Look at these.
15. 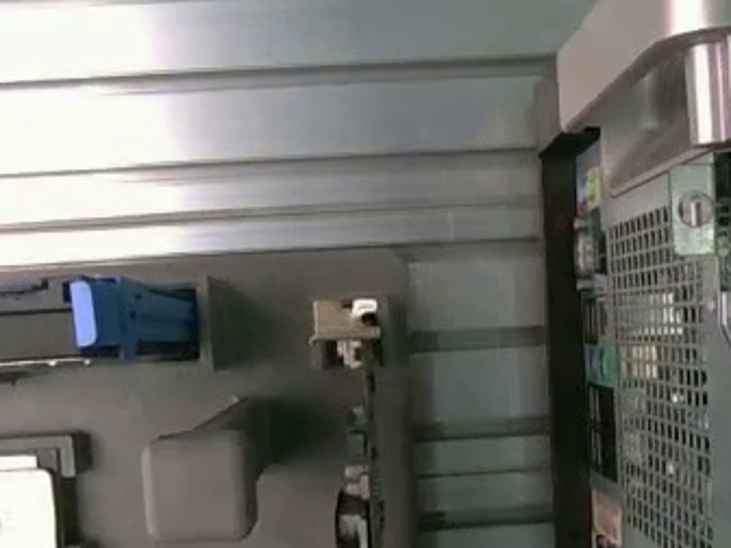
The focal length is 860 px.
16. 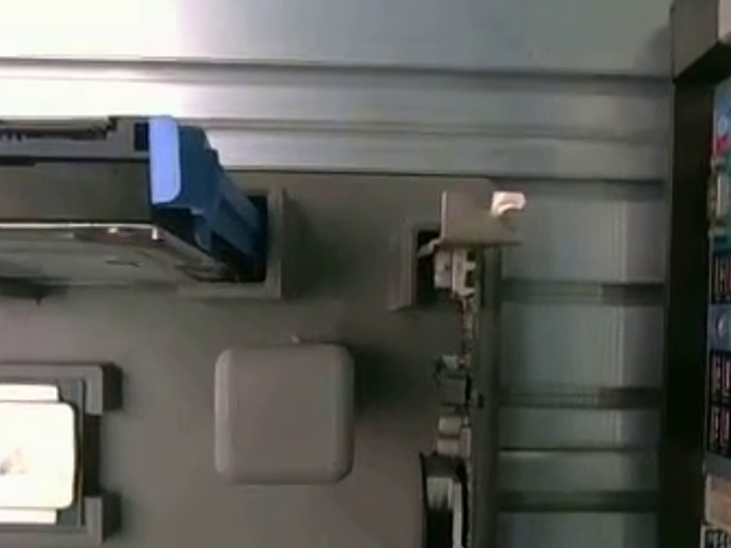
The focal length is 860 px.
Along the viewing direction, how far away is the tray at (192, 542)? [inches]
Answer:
12.3 inches
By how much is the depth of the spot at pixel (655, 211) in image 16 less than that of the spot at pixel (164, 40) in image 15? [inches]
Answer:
2.3 inches
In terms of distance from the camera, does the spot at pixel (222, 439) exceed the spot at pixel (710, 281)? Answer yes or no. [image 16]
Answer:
no
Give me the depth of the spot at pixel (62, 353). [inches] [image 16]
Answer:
12.4 inches
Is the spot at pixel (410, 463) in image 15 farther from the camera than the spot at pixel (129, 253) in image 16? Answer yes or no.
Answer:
yes
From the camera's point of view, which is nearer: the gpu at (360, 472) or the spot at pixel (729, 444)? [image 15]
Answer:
the spot at pixel (729, 444)
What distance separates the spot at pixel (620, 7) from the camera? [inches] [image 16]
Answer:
13.1 inches
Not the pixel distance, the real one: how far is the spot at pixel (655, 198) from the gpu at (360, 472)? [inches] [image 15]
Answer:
5.3 inches
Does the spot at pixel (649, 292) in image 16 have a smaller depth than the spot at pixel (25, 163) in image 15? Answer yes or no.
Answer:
yes
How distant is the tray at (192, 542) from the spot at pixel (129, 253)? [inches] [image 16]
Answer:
5.9 inches
